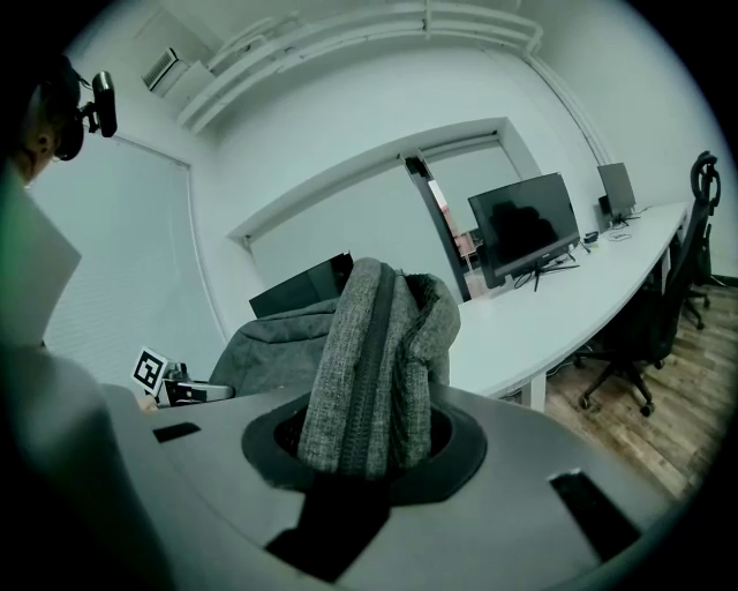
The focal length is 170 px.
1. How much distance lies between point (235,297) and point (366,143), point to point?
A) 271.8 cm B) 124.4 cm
B)
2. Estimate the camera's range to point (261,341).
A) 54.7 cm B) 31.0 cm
B)
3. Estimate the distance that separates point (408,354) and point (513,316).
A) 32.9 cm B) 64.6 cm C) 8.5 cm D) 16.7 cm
B)
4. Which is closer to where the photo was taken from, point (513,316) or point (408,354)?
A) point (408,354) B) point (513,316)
A)
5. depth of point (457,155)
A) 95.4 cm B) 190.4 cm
A)
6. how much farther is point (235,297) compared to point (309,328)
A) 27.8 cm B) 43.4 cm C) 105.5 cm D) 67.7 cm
D)
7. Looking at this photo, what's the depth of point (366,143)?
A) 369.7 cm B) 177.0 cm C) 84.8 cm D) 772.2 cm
C)
